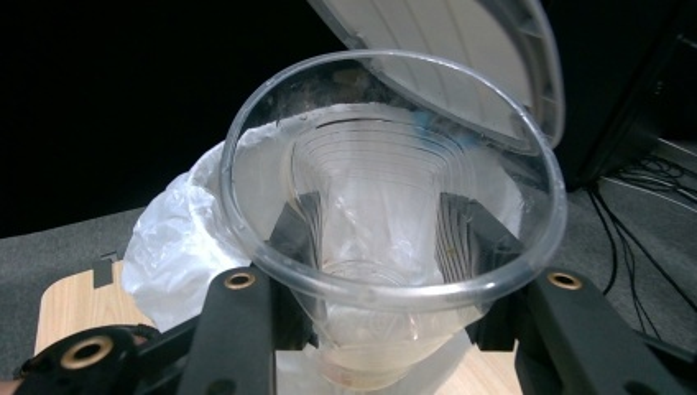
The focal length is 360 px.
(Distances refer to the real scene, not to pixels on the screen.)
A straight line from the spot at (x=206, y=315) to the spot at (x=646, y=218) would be 196.8 cm long.
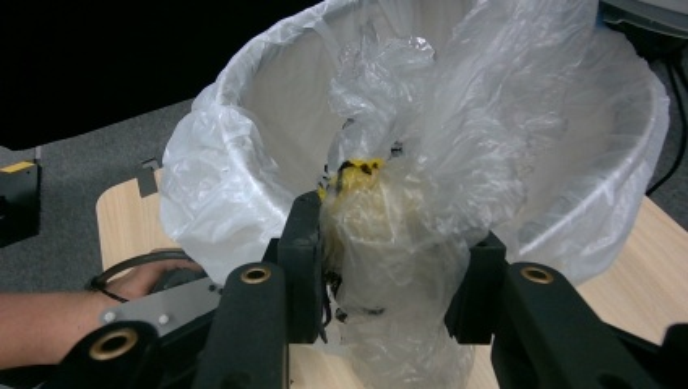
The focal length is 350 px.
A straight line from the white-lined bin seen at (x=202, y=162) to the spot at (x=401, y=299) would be 12.8 cm long.
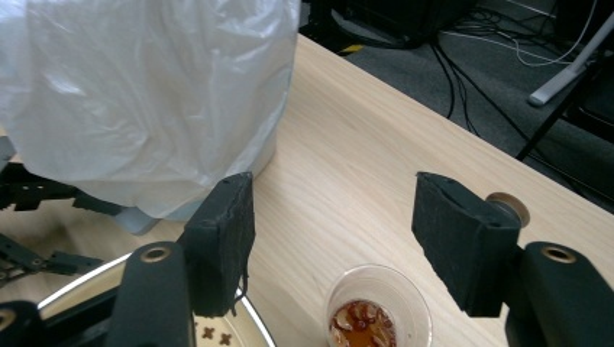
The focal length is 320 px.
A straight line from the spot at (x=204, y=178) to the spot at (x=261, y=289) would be 12.1 cm long.
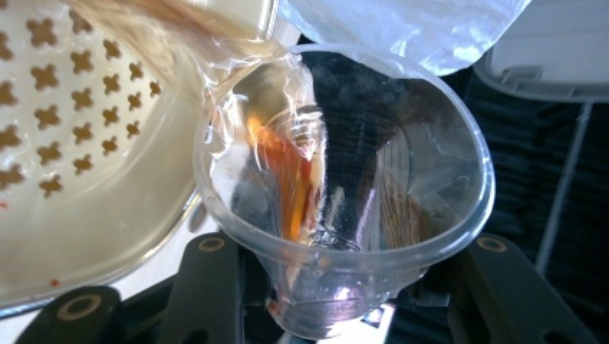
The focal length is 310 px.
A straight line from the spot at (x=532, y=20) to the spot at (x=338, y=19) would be 20.7 cm long.
